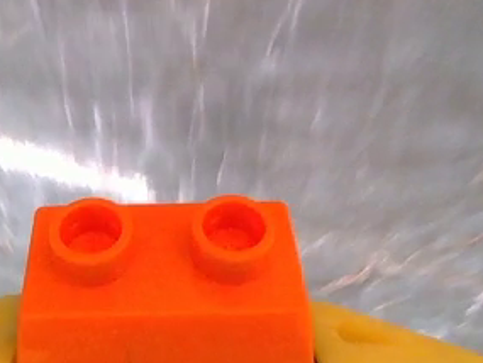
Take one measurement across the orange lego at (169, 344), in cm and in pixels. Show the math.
Actual span: about 3.1 cm
Edges: (17, 344), (312, 344)
Apparent span = 312 - 17 = 295 px
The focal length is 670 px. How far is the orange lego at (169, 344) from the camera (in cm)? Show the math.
Depth = focal length * actual span / apparent span = 670 * 3.1 / 295 = 7.0 cm
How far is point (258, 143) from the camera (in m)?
0.19
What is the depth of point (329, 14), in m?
0.18
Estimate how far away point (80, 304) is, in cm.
7.0
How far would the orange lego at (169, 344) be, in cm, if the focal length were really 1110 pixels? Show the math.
Depth = focal length * actual span / apparent span = 1110 * 3.1 / 295 = 11.7 cm
